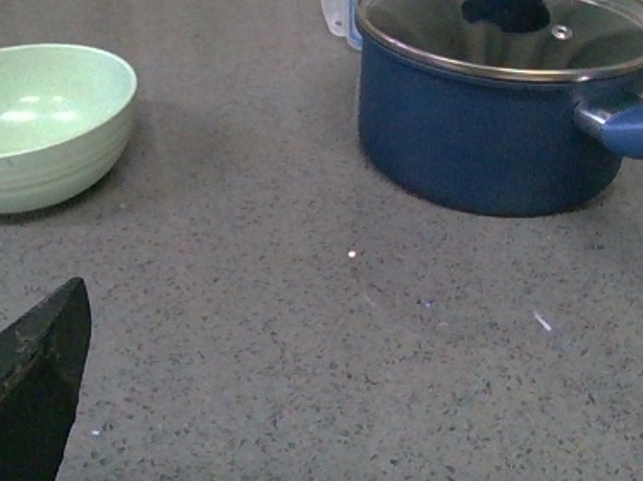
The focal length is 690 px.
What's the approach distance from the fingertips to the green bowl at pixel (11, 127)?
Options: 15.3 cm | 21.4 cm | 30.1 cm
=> 30.1 cm
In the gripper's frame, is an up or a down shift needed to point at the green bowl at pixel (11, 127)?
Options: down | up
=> down
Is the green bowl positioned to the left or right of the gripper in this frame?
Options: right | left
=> left
